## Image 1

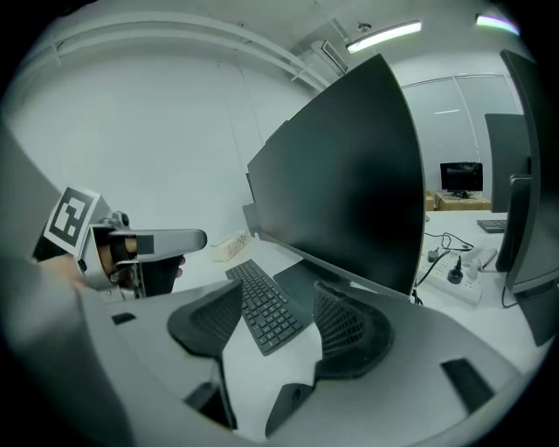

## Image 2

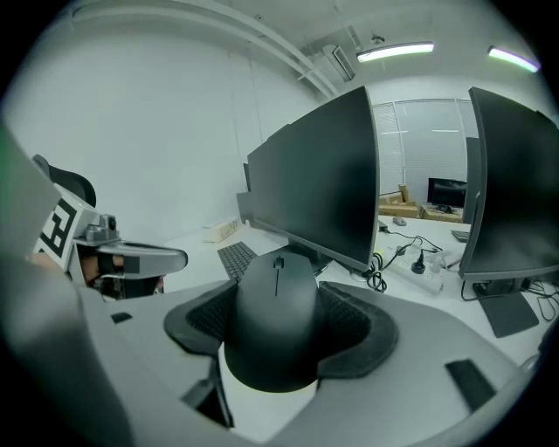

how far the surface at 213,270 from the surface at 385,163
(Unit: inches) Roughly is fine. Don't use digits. One hundred ten inches
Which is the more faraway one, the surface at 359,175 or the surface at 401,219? The surface at 401,219
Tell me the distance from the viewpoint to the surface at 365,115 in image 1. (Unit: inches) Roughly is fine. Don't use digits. Five inches
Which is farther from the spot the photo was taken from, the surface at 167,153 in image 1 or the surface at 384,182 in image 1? The surface at 167,153 in image 1
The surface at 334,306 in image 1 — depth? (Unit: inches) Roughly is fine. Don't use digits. Three inches
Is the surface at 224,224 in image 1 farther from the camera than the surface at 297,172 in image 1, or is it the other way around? The surface at 224,224 in image 1
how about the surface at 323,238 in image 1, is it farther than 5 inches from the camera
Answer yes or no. Yes
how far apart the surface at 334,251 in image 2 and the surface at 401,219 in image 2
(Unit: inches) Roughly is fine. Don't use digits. Twenty-nine inches
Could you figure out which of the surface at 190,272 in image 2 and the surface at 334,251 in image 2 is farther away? The surface at 190,272 in image 2
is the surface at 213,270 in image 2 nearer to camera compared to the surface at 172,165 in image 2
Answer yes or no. Yes
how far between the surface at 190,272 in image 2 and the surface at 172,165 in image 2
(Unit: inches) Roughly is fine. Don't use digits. Thirty-four inches
